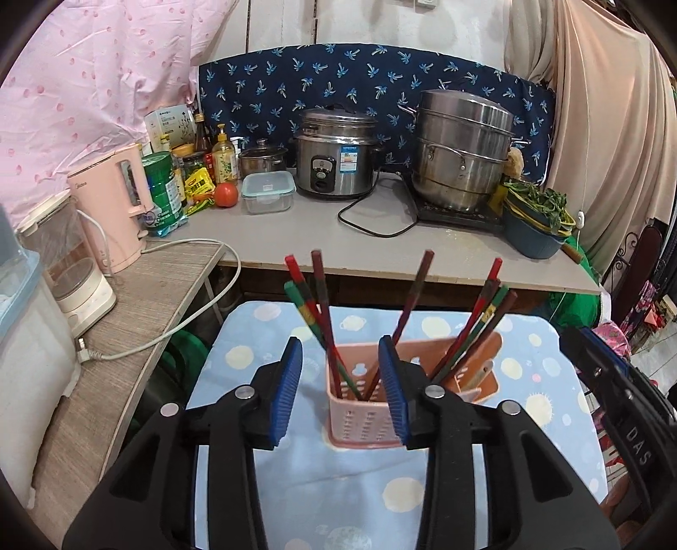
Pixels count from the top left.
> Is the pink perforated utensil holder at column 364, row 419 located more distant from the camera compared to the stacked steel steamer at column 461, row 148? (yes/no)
No.
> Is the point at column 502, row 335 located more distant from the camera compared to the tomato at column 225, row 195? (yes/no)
No.
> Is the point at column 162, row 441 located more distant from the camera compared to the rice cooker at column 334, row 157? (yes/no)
No.
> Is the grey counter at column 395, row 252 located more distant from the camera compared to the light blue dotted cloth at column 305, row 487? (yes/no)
Yes.
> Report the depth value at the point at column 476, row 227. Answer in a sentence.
Relative to the camera, the point at column 476, row 227 sits at a depth of 66.3cm.
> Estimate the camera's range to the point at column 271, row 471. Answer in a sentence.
In camera coordinates, the point at column 271, row 471 has a depth of 24.1cm.
